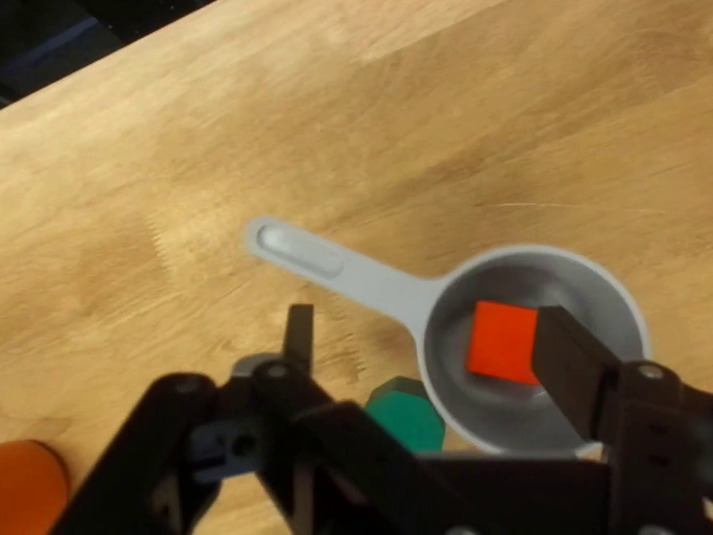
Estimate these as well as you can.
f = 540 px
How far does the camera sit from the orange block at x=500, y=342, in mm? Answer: 243
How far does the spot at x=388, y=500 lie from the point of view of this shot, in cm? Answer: 7.6
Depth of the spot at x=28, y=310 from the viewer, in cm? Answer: 30.7
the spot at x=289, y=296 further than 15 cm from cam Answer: yes
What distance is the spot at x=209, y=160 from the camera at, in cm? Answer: 29.7
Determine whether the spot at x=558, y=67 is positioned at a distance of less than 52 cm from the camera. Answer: yes
